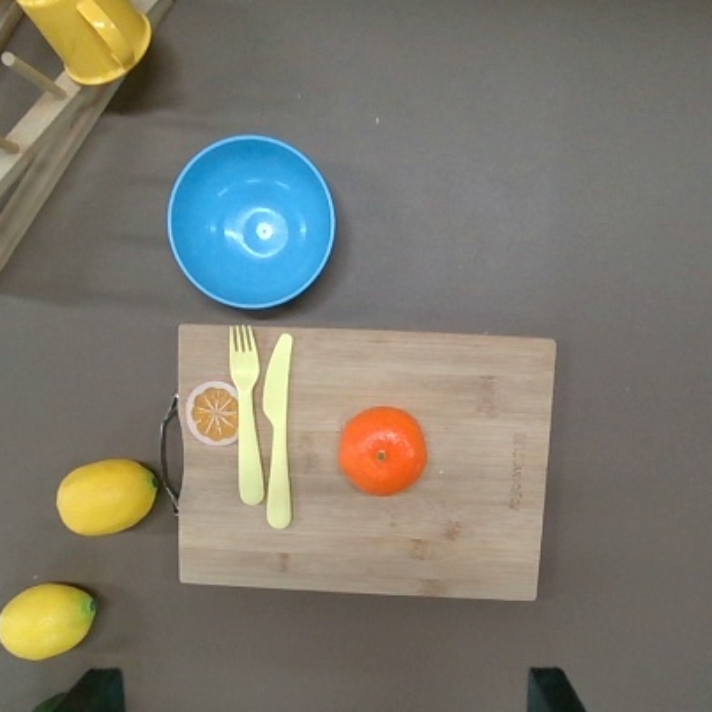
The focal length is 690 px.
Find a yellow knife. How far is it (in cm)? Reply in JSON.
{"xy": [281, 356], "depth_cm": 59.7}
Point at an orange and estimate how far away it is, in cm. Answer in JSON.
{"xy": [384, 453], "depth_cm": 55.0}
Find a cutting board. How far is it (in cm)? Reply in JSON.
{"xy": [462, 532], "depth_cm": 61.6}
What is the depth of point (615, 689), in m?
0.64
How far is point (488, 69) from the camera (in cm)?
57.4
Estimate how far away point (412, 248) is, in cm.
59.6
